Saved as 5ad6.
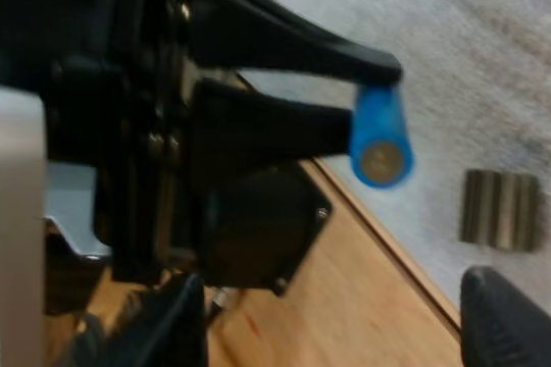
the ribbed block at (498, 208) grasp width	4 centimetres
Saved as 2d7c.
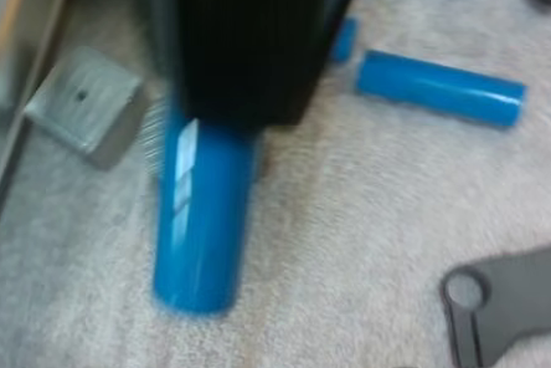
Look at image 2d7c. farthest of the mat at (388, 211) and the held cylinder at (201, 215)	The mat
